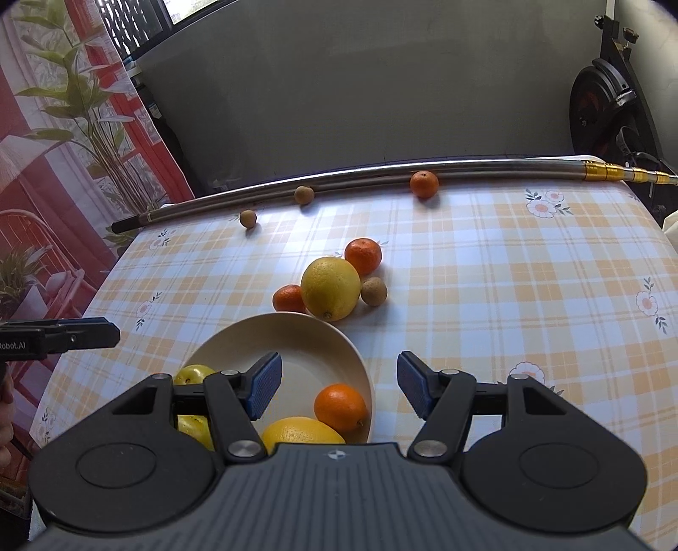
Input: With pixel rows counted downward from the top edge, which has the larger row number, the small brown fruit at (373, 291) or the metal pipe at (384, 176)?
Output: the small brown fruit
Input: Cropping away the upper part of the picture bit by bit, which of the metal pipe at (384, 176) or the small brown fruit at (373, 291) is the last to remain?
Output: the small brown fruit
